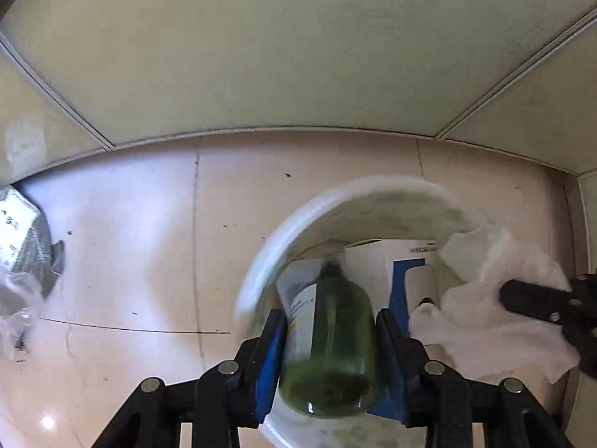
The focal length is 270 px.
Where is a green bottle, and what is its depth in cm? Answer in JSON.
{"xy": [328, 375], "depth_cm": 8.4}
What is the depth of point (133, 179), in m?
0.220
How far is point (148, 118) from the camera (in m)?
0.199
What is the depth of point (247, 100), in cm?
20.9
